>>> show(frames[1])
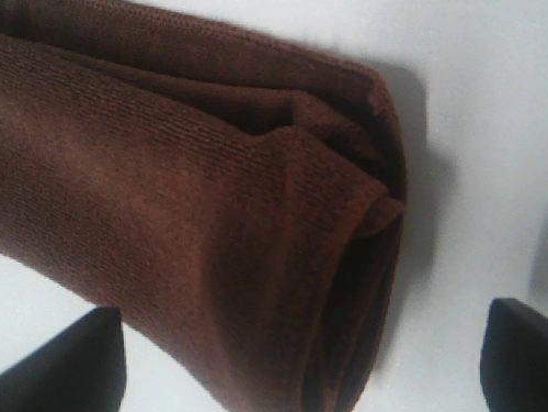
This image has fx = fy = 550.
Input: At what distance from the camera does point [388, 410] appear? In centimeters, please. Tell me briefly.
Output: Point [388, 410] is at a depth of 16.4 cm.
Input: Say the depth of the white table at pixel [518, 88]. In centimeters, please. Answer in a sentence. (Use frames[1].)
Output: The range from the camera to the white table at pixel [518, 88] is 13.0 cm.
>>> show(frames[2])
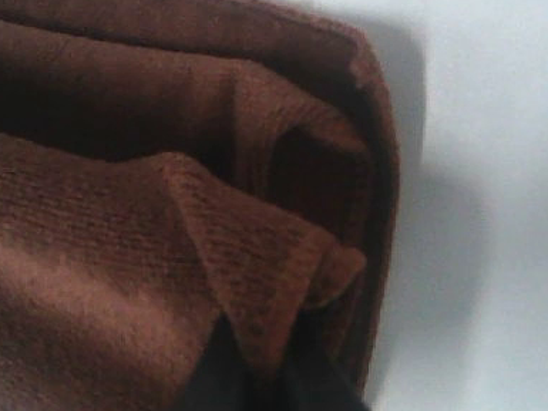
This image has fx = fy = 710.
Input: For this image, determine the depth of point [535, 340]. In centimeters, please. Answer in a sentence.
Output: Relative to the camera, point [535, 340] sits at a depth of 14.4 cm.
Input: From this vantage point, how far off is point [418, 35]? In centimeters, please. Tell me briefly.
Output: Point [418, 35] is at a depth of 14.4 cm.
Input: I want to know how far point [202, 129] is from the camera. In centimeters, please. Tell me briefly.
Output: The depth of point [202, 129] is 15.2 cm.
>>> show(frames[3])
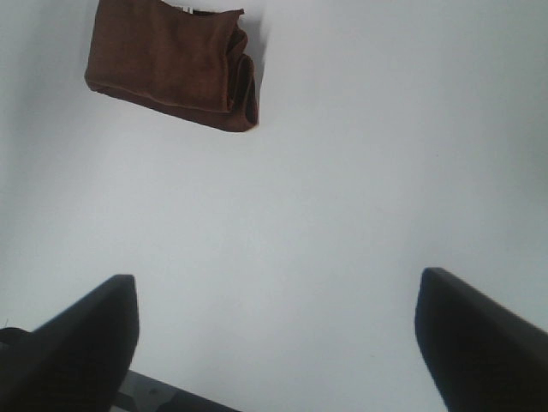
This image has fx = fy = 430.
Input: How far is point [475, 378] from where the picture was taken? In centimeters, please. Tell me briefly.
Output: Looking through the camera, point [475, 378] is about 9.2 cm away.
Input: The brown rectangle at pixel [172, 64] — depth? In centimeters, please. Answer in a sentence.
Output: The camera is separated from the brown rectangle at pixel [172, 64] by 40.3 cm.
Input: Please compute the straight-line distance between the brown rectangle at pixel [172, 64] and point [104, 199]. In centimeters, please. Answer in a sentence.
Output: As the crow flies, the brown rectangle at pixel [172, 64] to point [104, 199] is 16.4 cm.
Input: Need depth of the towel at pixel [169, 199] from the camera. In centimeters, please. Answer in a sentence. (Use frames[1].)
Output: The distance between the lens and the towel at pixel [169, 199] is 15.5 cm.
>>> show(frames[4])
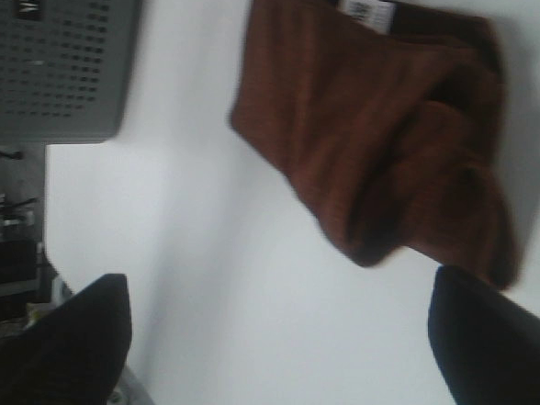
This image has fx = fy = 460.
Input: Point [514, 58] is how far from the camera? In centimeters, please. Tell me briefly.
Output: The scene depth at point [514, 58] is 19.8 cm.
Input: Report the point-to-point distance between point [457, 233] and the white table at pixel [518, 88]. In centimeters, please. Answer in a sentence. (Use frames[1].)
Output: The distance from point [457, 233] to the white table at pixel [518, 88] is 3.9 cm.
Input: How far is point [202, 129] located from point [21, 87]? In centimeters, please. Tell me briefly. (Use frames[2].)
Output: As the crow flies, point [202, 129] to point [21, 87] is 4.9 cm.
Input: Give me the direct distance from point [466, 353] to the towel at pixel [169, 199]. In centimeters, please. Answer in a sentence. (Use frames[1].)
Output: A string stretched from point [466, 353] to the towel at pixel [169, 199] would measure 9.2 cm.
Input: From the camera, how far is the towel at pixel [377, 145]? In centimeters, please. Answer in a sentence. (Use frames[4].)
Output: The camera is separated from the towel at pixel [377, 145] by 18.5 cm.
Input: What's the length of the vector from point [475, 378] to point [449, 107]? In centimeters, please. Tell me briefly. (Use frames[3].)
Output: From point [475, 378] to point [449, 107] it is 33.2 cm.
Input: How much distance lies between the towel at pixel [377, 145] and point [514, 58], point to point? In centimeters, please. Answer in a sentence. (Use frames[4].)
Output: A straight line from the towel at pixel [377, 145] to point [514, 58] would be 7.5 cm long.
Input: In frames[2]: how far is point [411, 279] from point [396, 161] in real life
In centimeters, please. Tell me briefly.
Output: Between point [396, 161] and point [411, 279], the distance is 2.6 cm.
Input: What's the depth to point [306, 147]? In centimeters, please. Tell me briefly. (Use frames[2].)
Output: The distance from the camera to point [306, 147] is 14.8 cm.
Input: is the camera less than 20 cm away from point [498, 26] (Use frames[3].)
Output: no
